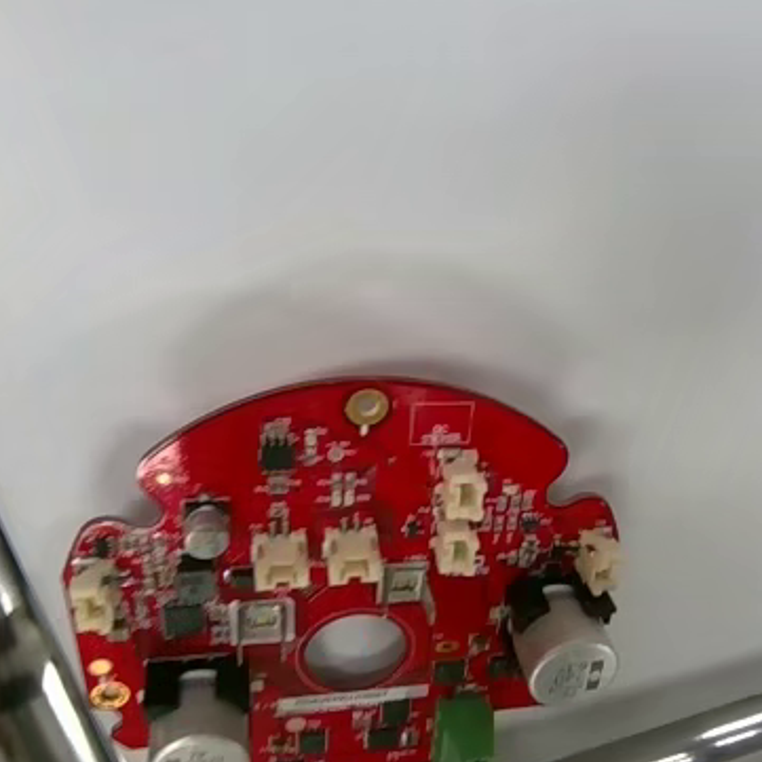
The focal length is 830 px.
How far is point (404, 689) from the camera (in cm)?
15.5
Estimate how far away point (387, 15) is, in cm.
11.5
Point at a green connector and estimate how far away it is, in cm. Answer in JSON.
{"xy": [465, 733], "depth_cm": 15.4}
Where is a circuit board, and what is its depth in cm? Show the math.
Pixel: (423, 528)
Opposite edges: (76, 636), (613, 523)
Apparent size = √((613 − 76)² + (636 − 523)²) = 549 px
Real size ≈ 9.0 cm
Depth = focal length × real size ÷ apparent size = 830 × 9.0 ÷ 549 = 13.6 cm
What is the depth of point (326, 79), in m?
0.117
